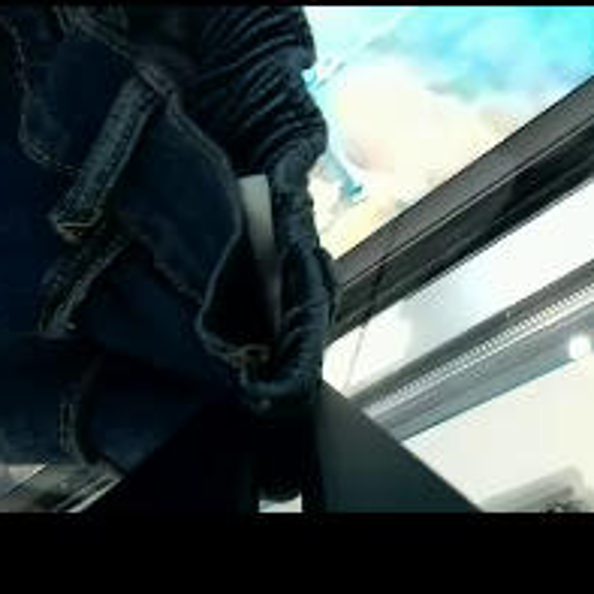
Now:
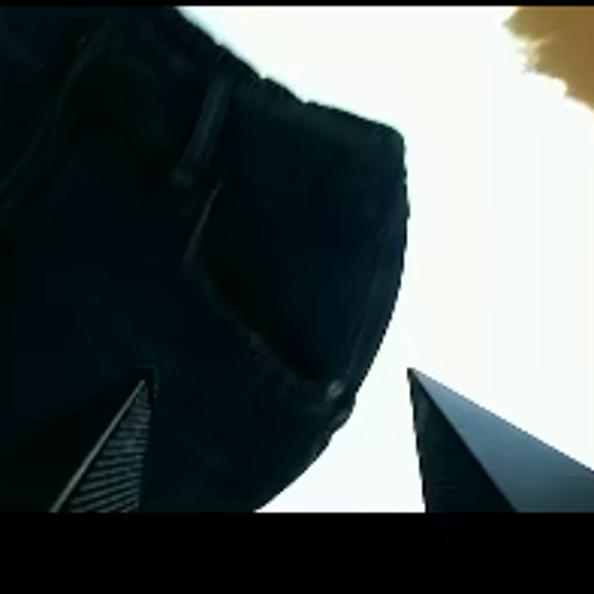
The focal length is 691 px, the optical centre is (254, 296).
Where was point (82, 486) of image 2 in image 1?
on the gripper
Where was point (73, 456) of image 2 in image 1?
on the gripper
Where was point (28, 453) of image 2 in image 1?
on the gripper
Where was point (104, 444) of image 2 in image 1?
on the gripper
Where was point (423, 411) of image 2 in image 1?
on the gripper
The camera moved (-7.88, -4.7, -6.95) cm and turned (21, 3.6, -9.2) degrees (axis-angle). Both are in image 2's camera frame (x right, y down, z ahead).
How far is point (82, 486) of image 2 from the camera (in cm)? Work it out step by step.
Same point in image 1: it moves with the camera, so can't triangulate
Estimated depth ≈ 12.3 cm
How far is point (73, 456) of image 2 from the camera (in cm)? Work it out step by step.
Same point in image 1: it moves with the camera, so can't triangulate
Estimated depth ≈ 11.8 cm
